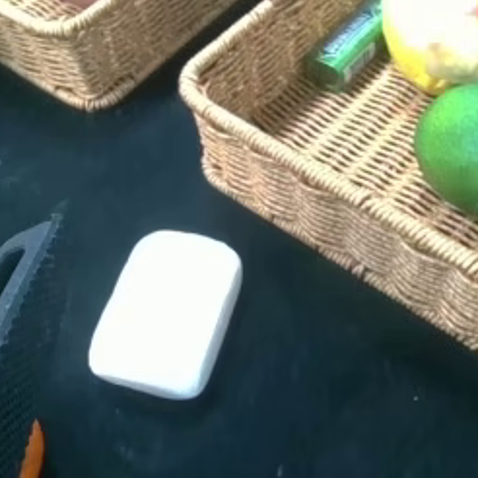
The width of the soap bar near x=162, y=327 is 6.1 centimetres.
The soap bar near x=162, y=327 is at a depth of 31.4 centimetres.
